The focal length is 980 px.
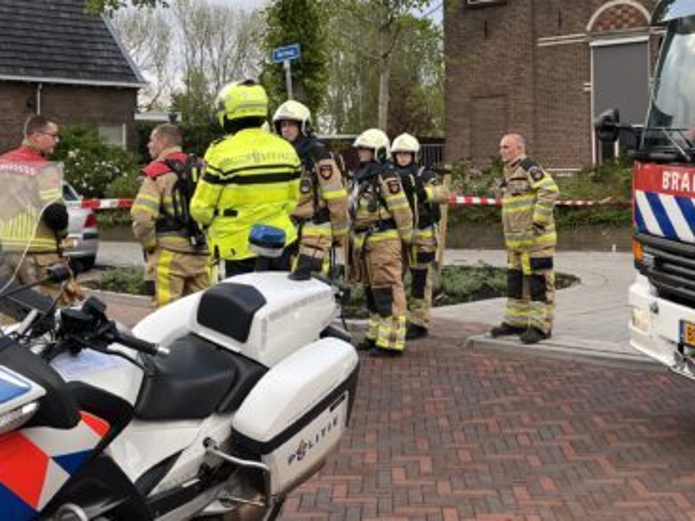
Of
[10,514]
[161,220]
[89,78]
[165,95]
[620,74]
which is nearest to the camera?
[10,514]

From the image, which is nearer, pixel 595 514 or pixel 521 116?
pixel 595 514

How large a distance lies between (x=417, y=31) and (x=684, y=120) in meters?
13.5

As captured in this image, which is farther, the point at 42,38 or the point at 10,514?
the point at 42,38

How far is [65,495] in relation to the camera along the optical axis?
2.88 metres

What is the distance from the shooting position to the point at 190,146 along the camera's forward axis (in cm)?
3134

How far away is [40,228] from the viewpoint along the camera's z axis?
3185 millimetres

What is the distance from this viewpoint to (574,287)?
480 inches

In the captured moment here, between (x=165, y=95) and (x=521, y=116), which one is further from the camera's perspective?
(x=165, y=95)

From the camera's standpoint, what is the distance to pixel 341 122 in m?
40.3

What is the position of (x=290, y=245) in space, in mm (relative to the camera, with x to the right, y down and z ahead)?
(-354, -99, 6132)

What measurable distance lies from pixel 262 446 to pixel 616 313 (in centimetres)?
731

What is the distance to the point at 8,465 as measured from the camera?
105 inches

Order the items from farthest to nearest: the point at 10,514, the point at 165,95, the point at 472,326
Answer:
the point at 165,95 > the point at 472,326 > the point at 10,514

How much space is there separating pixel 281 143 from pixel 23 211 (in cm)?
279

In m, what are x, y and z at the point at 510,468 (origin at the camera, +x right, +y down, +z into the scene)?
(0.87, 1.11, 5.41)

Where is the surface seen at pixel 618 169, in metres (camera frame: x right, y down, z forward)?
(4.80, -1.62, 17.38)

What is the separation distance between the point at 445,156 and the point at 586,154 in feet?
11.9

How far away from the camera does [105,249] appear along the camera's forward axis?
1875cm

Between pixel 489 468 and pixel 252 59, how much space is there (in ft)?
141

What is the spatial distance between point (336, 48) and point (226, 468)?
1726cm

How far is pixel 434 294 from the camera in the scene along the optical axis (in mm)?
11482

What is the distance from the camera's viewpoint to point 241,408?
135 inches
